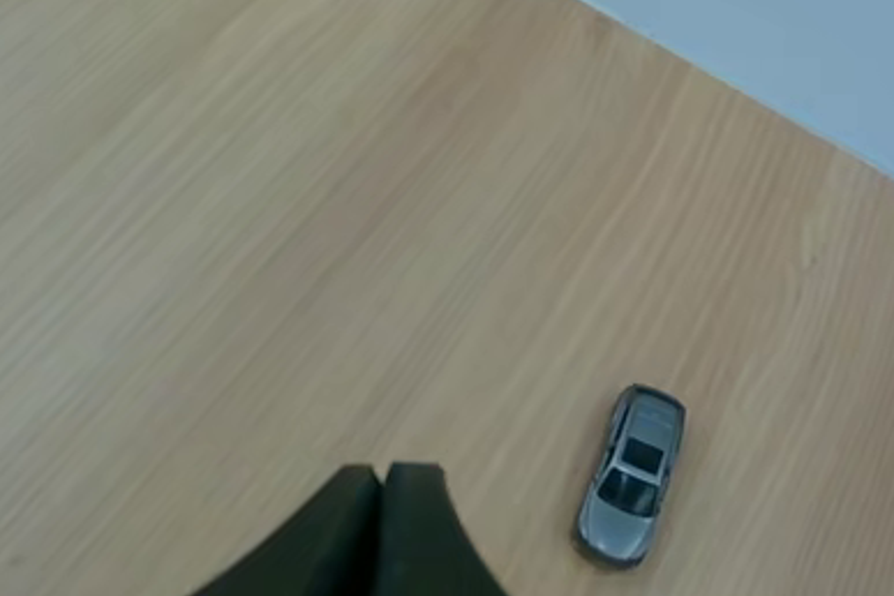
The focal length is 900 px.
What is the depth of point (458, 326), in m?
0.347
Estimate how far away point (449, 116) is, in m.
0.397
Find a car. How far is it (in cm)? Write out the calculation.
Position in the image: (615, 518)
Endpoints: (603, 562), (660, 391)
Size in pixels = √((660 − 603)² + (562 − 391)²) = 180 px
Real size ≈ 6.5 cm
Depth = focal length × real size / size in pixels = 900 × 6.5 / 180 = 32.5 cm
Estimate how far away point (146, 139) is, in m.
0.358
